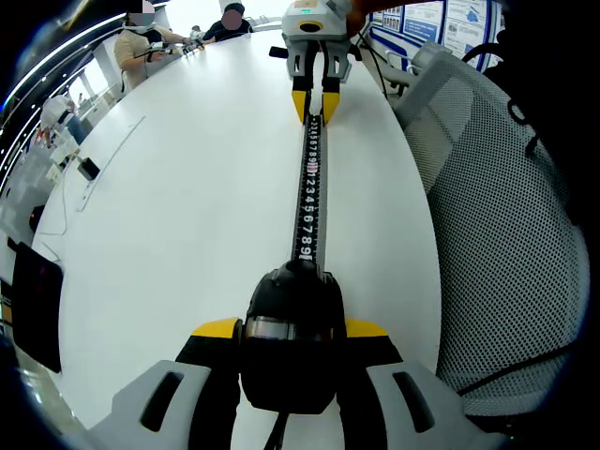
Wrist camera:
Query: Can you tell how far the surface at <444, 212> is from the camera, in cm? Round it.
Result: Around 19cm
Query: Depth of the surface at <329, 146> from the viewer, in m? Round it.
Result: Around 0.23m
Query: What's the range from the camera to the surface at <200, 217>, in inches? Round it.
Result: Around 8in
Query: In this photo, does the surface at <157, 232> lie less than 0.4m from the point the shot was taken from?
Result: Yes
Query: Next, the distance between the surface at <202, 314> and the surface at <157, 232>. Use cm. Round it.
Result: Around 11cm
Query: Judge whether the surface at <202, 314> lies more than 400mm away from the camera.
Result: No
